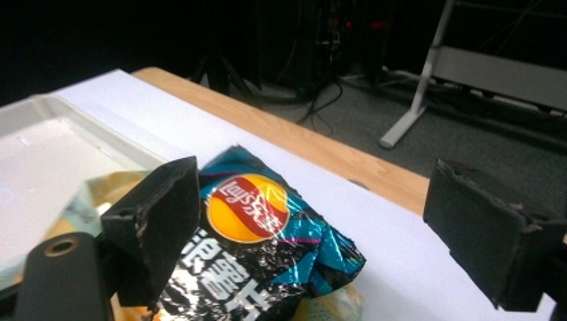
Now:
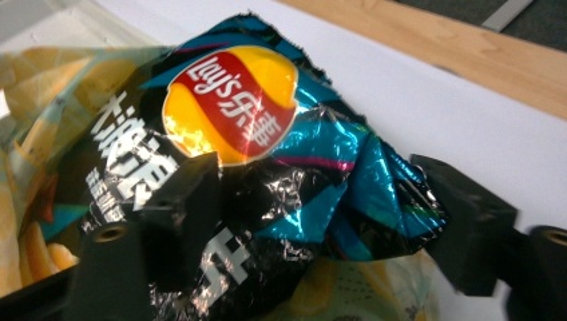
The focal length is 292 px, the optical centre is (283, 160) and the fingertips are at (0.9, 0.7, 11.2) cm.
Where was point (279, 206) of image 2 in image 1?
[285, 265]
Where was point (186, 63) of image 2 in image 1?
[214, 183]
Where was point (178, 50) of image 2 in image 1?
[204, 173]
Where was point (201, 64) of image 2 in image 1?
[226, 185]
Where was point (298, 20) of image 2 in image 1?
[262, 145]
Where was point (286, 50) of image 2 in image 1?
[270, 174]
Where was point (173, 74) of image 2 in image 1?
[208, 190]
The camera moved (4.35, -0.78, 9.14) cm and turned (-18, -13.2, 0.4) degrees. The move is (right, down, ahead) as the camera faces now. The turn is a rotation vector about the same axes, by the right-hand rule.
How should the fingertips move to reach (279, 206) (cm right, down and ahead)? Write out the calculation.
In image 1: (285, 265)
Lens distortion: small
With the camera's turn undone = (285, 265) rotated by (18, 13.2, -0.4) degrees = (352, 170)
Disparity in x = 352 - 279 = 73 px
Pixels from centre = 352 - 283 = 69 px
Depth = (focal length * move right - pixels from centre * move ahead) / disparity = (292 * 4.35 - 69 * 9.14) / 73 = (1270.2 - 630.66) / 73 = 639.54 / 73 = 8.8 cm
Right of the camera = (x - centre x) * depth / focal length = (279 - 283) * 8.8 / 292 = -0.1 cm
Down from the camera = (y - centre y) * depth / focal length = (206 - 160) * 8.8 / 292 = 1.4 cm
Offset = (right, down, depth) - fingertips = (-0.1, 1.4, 8.8) - (0.9, 0.7, 11.2) = (-1.0, 0.7, -2.4) cm
If I closed now, would that point be between the fingertips? maybe
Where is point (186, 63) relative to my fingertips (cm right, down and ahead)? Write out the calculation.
In image 1: (214, 183)
Lens distortion: small
With the camera's turn undone = (214, 183) rotated by (18, 13.2, -0.4) degrees = (282, 90)
Disparity in x = 282 - 186 = 96 px
Pixels from centre = 282 - 283 = -1 px
Depth = (focal length * move right - pixels from centre * move ahead) / disparity = (292 * 4.35 - (-1) * 9.14) / 96 = (1270.2 - (-9.14)) / 96 = 1279.34 / 96 = 13.3 cm
Right of the camera = (x - centre x) * depth / focal length = (186 - 283) * 13.3 / 292 = -4.4 cm
Down from the camera = (y - centre y) * depth / focal length = (63 - 160) * 13.3 / 292 = -4.4 cm
Offset = (right, down, depth) - fingertips = (-4.4, -4.4, 13.3) - (0.9, 0.7, 11.2) = (-5.3, -5.1, 2.1) cm
If I closed now, would that point be between the fingertips? no
